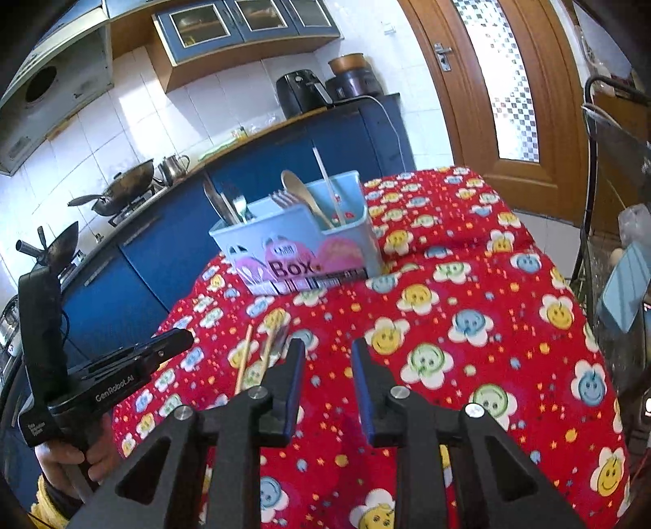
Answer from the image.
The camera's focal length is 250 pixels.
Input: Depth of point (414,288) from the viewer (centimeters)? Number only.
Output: 23.8
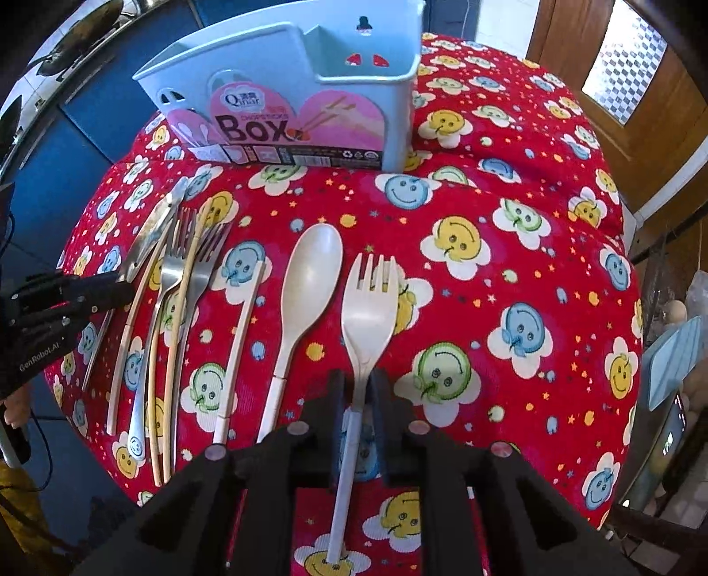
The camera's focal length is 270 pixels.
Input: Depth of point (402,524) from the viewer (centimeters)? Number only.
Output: 10.1
